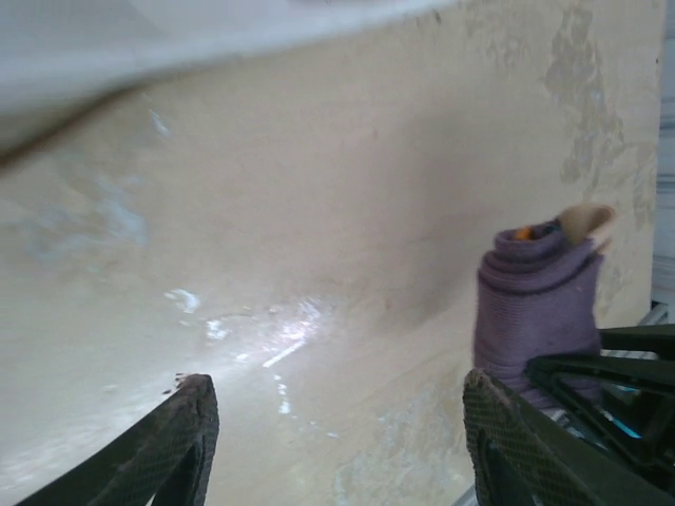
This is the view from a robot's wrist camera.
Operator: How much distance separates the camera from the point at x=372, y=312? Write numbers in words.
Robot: Twenty-six centimetres.
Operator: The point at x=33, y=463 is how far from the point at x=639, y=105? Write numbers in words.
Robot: Fifty-eight centimetres.
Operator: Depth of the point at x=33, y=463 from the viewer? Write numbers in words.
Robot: Seventeen centimetres.
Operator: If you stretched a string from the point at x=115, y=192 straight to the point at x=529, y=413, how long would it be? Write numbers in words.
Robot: Seventeen centimetres.
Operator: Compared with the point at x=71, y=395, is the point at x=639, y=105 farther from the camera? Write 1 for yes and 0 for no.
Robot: 1
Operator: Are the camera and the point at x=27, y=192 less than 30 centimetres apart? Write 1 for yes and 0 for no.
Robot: 1
